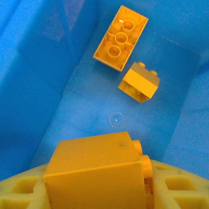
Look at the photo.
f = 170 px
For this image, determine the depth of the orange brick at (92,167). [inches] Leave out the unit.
2.5

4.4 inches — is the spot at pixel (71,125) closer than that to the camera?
No

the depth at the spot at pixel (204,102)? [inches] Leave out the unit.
6.3

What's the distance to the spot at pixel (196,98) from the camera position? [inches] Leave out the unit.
6.9

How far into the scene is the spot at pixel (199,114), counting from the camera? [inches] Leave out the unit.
6.2

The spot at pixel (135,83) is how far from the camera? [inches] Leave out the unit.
6.3

